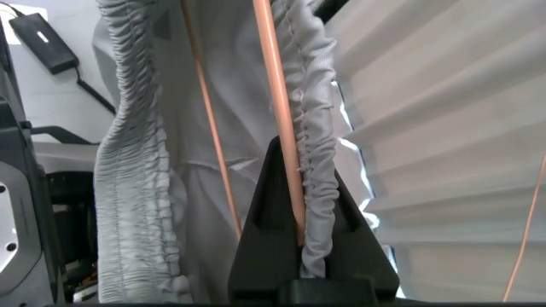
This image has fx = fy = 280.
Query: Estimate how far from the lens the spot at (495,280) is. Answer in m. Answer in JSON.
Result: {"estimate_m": 1.092}
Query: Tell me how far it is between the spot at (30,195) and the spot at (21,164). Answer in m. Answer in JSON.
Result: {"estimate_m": 0.038}
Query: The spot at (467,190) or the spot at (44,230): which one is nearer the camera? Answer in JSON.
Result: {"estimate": "spot at (44,230)"}
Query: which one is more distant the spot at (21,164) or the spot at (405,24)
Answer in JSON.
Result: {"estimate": "spot at (405,24)"}
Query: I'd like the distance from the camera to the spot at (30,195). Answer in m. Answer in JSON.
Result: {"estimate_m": 0.312}
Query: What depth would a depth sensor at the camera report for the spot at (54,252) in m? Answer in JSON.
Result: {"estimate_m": 0.331}
